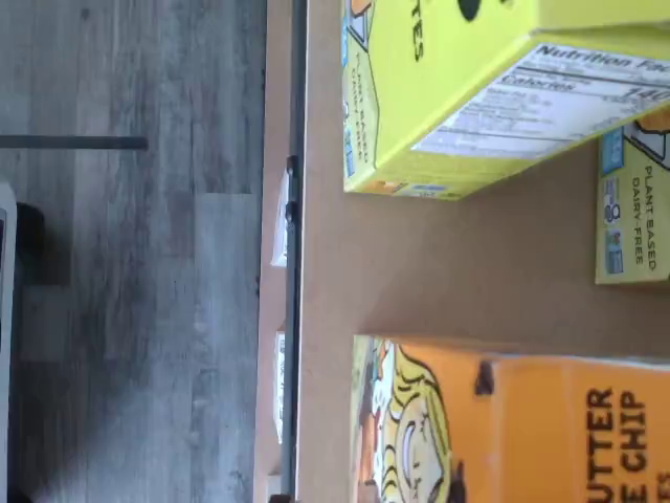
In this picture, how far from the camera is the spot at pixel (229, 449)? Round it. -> Its depth is about 92 centimeters.
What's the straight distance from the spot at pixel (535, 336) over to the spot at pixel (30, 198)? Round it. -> Just about 85 centimeters.
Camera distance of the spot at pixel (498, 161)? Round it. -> About 20 centimeters.
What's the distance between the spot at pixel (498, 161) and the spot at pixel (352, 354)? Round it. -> Estimated: 10 centimeters.
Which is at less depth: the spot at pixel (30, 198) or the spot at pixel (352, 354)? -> Pretty sure it's the spot at pixel (352, 354).
